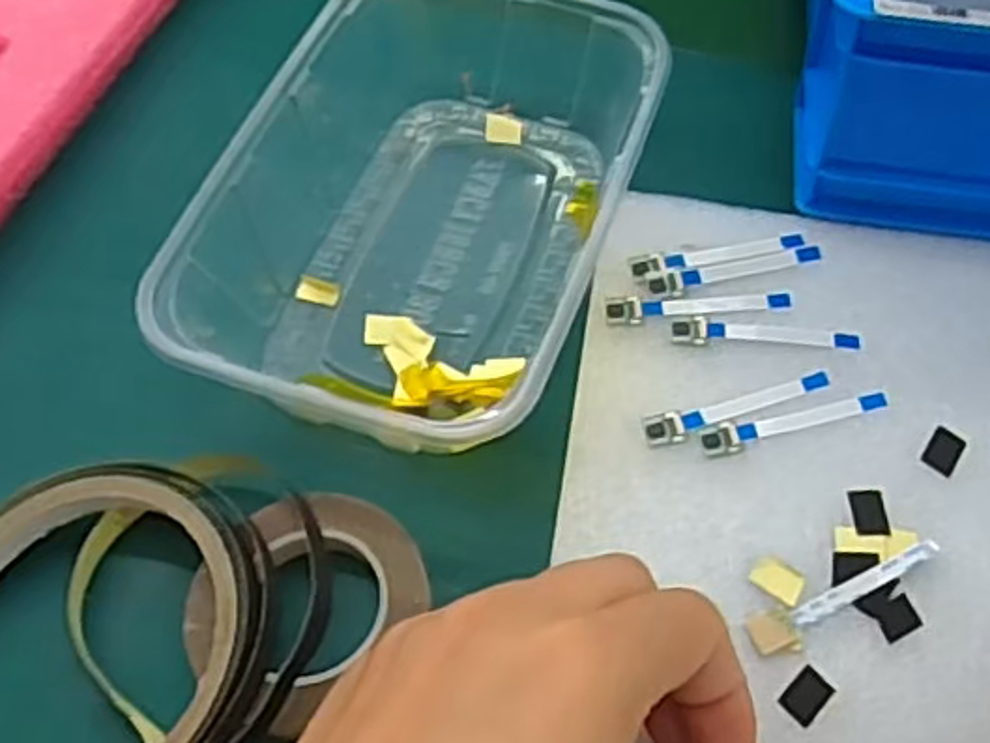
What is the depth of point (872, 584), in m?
0.290
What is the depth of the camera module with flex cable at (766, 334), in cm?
33.4
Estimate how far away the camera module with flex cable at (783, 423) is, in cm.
31.8
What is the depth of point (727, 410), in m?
0.318
